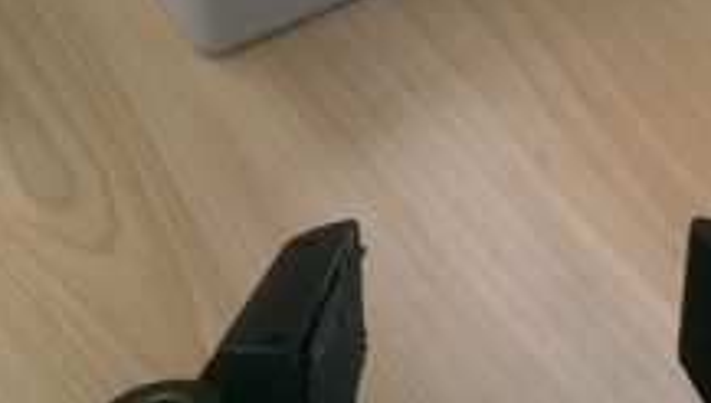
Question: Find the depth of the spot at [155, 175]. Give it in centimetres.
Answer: Estimated at 17 centimetres.

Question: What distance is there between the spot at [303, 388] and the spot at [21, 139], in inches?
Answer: About 5 inches apart.

